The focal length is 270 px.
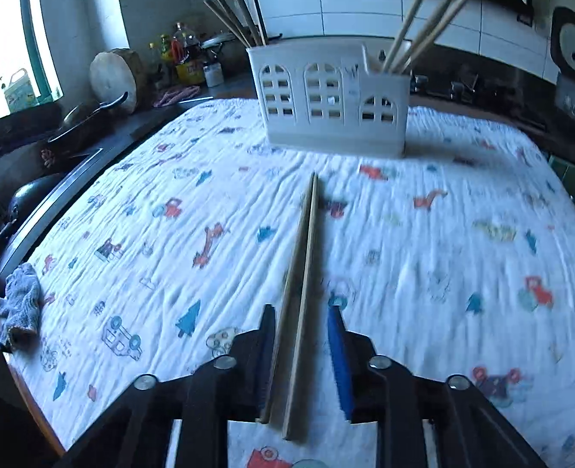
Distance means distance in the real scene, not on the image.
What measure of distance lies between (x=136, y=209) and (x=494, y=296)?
15.39 inches

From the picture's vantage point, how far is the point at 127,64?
62.8cm

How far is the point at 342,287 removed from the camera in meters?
0.184

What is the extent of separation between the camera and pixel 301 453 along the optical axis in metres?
0.109

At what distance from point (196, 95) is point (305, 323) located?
86.5 cm

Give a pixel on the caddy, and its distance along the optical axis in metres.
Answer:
(330, 102), 0.279 metres

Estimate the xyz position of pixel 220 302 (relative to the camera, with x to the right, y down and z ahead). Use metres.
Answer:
(-0.050, 0.050, 0.190)

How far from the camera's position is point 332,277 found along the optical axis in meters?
0.191

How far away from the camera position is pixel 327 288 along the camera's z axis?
0.608 feet

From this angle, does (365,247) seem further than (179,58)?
No

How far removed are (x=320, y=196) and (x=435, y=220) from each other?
0.113 m

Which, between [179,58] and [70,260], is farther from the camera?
[179,58]

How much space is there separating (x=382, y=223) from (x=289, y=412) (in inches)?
6.59

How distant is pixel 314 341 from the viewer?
0.158m

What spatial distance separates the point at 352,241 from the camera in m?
0.213

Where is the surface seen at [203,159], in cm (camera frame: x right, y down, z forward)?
(-12.3, -11.0, 36.6)

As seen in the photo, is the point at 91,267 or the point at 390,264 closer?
the point at 390,264

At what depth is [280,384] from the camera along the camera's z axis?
140 mm
